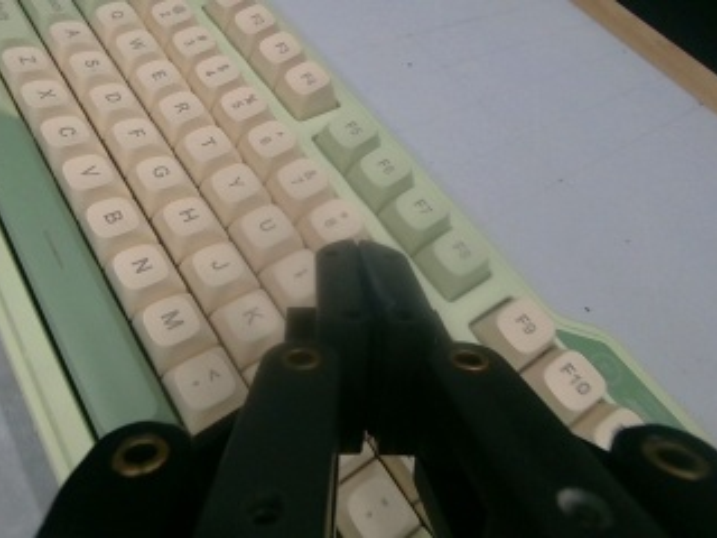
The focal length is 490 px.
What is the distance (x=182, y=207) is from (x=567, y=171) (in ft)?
0.633

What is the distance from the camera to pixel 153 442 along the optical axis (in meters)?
0.058

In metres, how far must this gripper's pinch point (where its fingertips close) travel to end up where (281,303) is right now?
0.032

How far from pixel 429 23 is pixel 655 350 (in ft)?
0.705

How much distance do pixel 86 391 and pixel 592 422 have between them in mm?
128

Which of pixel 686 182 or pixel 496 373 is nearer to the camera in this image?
pixel 496 373

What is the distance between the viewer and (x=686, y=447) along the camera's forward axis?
2.47 inches

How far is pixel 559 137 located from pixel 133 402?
24.3 cm

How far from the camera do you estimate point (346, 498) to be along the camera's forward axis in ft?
0.370

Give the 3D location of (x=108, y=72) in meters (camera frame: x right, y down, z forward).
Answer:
(-0.088, -0.069, 0.164)

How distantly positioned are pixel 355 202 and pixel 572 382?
0.083m

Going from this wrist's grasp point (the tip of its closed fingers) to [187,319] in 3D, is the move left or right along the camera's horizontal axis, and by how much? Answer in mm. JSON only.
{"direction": "left", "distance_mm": 45}

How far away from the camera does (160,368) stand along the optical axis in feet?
0.393

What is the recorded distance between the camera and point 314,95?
176 mm

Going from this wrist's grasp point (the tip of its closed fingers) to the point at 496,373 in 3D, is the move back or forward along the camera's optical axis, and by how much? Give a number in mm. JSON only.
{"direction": "back", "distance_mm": 41}

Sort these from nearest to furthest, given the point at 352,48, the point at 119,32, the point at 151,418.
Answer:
1. the point at 151,418
2. the point at 119,32
3. the point at 352,48

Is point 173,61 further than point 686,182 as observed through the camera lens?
No

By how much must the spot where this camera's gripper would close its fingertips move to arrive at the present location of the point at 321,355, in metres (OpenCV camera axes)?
(-0.005, 0.006, -0.041)

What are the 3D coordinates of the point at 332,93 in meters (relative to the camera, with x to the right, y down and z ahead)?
(-0.010, -0.065, 0.180)

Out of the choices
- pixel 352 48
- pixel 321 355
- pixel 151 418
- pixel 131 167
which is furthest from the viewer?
pixel 352 48

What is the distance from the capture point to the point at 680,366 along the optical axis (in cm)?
20.3

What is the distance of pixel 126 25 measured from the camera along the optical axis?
0.586ft

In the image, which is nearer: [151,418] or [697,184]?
[151,418]

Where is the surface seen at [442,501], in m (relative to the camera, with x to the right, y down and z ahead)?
(0.012, 0.033, 0.070)

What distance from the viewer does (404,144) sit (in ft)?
0.757

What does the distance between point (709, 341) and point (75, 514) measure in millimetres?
241

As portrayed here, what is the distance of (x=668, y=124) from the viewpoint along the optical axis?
30.0 centimetres
